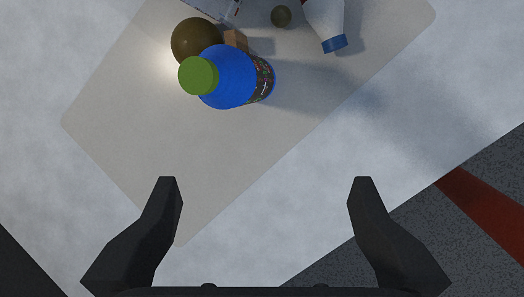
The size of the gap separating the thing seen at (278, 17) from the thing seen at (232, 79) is 0.043 m.
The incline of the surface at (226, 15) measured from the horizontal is 90°.
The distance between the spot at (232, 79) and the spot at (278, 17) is 0.153 m.
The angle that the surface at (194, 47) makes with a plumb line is 69°.
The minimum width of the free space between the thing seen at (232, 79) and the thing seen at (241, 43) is 0.006 m.
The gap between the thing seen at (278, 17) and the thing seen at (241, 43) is 0.039 m.
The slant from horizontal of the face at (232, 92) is 65°.
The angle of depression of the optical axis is 72°.
